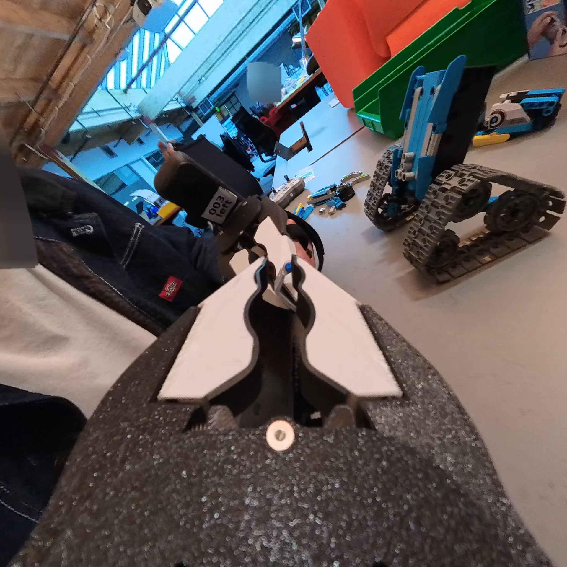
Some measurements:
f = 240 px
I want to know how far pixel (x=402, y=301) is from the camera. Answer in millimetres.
238 mm
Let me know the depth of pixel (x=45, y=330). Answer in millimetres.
254 mm
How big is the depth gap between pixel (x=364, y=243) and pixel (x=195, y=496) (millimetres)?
291 mm
